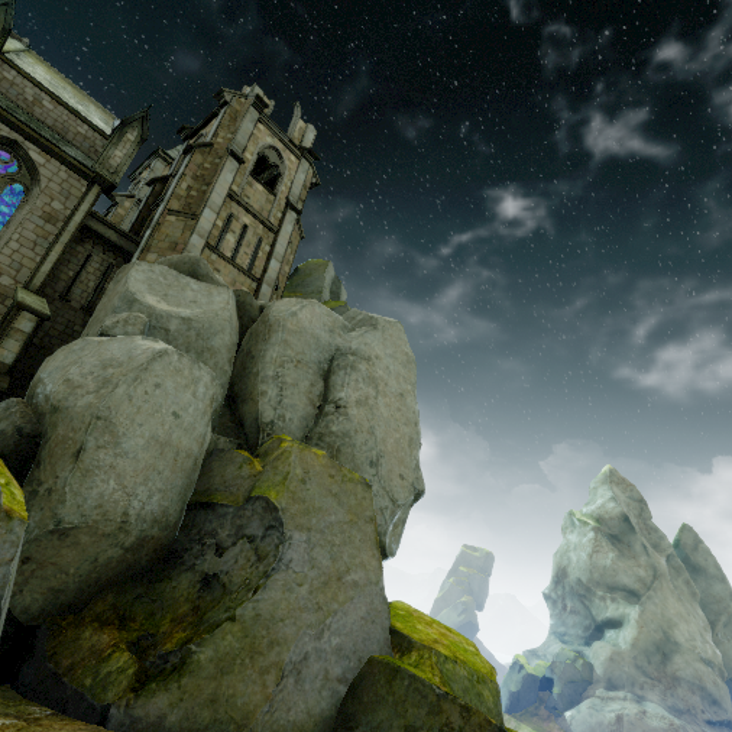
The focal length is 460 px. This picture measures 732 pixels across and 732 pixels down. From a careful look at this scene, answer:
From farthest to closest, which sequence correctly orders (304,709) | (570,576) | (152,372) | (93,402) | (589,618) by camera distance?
1. (570,576)
2. (589,618)
3. (152,372)
4. (93,402)
5. (304,709)

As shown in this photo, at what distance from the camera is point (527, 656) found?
2005 inches

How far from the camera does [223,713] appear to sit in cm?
873

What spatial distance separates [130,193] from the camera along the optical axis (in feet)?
128

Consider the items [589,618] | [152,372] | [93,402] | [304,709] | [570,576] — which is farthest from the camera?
[570,576]

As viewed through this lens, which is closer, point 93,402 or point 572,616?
point 93,402

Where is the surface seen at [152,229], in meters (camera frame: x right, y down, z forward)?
(-9.74, -6.27, 20.92)

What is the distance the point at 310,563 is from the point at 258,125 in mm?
24098

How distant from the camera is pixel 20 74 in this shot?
70.1 feet

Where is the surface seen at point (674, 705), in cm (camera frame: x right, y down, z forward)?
(2621, 2868, 4047)

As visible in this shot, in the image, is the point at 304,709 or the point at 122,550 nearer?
the point at 304,709

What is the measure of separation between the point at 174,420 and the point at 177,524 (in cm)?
258

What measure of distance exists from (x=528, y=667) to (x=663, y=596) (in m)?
16.1

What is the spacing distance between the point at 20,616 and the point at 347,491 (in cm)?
761

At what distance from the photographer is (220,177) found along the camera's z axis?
2267cm

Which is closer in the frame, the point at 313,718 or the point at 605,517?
the point at 313,718

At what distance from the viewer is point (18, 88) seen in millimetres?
21143

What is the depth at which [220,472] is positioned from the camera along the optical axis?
1302 cm

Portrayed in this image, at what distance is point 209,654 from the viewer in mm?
9397

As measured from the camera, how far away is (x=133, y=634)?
996 cm

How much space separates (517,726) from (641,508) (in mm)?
30180

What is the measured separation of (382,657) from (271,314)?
1195 centimetres

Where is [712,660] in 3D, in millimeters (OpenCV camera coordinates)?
(32610, 27594, 44664)
